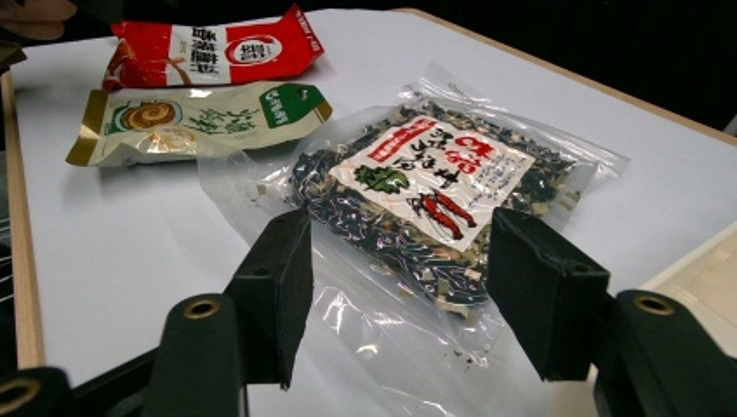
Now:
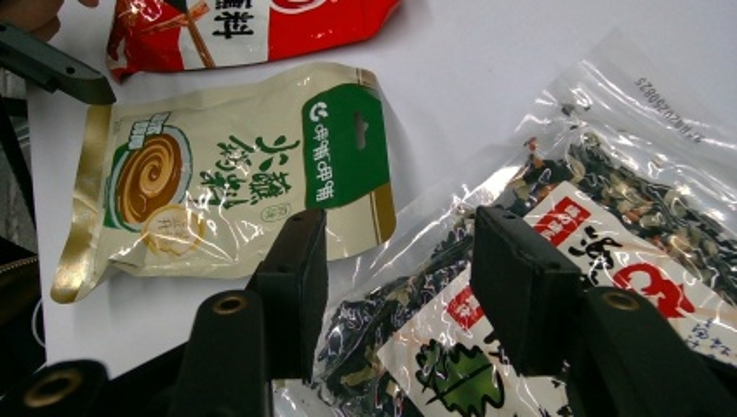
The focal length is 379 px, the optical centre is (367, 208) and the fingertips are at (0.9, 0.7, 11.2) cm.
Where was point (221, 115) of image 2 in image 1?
[199, 101]
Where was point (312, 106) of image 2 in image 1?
[266, 94]
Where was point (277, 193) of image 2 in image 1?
[245, 129]
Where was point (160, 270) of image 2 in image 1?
[159, 153]
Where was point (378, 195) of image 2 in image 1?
[320, 108]
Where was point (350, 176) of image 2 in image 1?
[297, 109]
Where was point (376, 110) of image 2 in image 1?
[311, 86]
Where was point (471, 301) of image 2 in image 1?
[382, 153]
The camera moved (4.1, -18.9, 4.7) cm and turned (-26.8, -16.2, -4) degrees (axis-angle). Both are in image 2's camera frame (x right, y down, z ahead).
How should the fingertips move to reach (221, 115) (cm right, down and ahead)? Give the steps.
Match in image 1: (199, 101)
Lens distortion: small
Corrected for the turn = (199, 101) rotated by (26.8, 16.2, 4) degrees = (304, -129)
Parallax in y = -129 − 115 = -244 px
Pixels from centre = -129 − 208 = -337 px
Depth = (focal length × move down − pixels from centre × move ahead) ÷ parallax = (379 × (-18.9) − (-337) × 4.7) ÷ (-244) = (-7163.1 − (-1583.9)) ÷ (-244) = -5579.2 ÷ (-244) = 22.9 cm
Right of the camera = (x − centre x) × depth ÷ focal length = (221 − 367) × 22.9 ÷ 379 = -8.8 cm
Down from the camera = (y − centre y) × depth ÷ focal length = (115 − 208) × 22.9 ÷ 379 = -5.6 cm
Offset = (right, down, depth) − fingertips = (-8.8, -5.6, 22.9) − (0.9, 0.7, 11.2) = (-9.7, -6.3, 11.7) cm
Between the fingers? no
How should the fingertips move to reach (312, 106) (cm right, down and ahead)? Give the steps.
Match in image 1: (266, 94)
Lens distortion: small
Corrected for the turn = (266, 94) rotated by (26.8, 16.2, 4) degrees = (381, -148)
Parallax in y = -148 − 106 = -254 px
Pixels from centre = -148 − 208 = -356 px
Depth = (focal length × move down − pixels from centre × move ahead) ÷ parallax = (379 × (-18.9) − (-356) × 4.7) ÷ (-254) = (-7163.1 − (-1673.2)) ÷ (-254) = -5489.9 ÷ (-254) = 21.6 cm
Right of the camera = (x − centre x) × depth ÷ focal length = (312 − 367) × 21.6 ÷ 379 = -3.1 cm
Down from the camera = (y − centre y) × depth ÷ focal length = (106 − 208) × 21.6 ÷ 379 = -5.8 cm
Offset = (right, down, depth) − fingertips = (-3.1, -5.8, 21.6) − (0.9, 0.7, 11.2) = (-4.0, -6.5, 10.4) cm
Between the fingers? no
